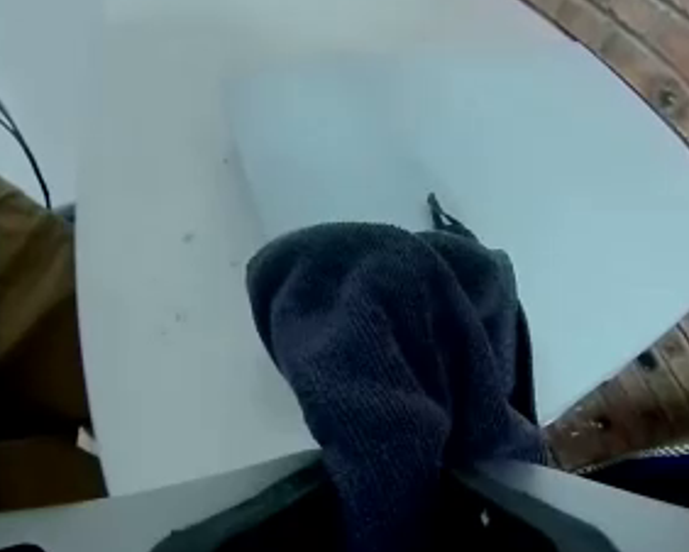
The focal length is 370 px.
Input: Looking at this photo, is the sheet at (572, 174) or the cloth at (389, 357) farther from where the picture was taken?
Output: the sheet
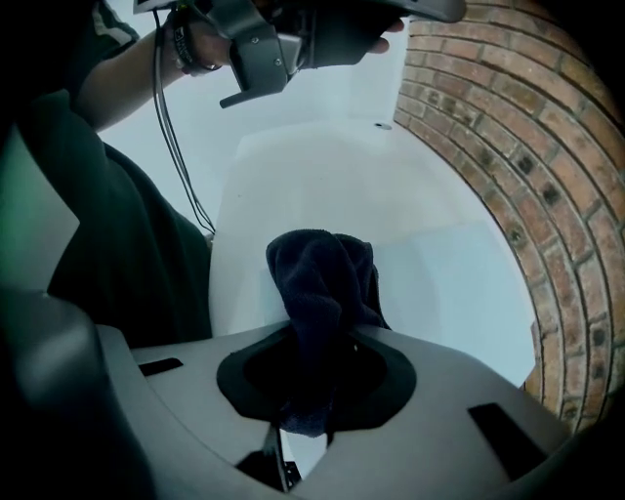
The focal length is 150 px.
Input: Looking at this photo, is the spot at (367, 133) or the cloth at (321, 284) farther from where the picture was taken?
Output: the spot at (367, 133)
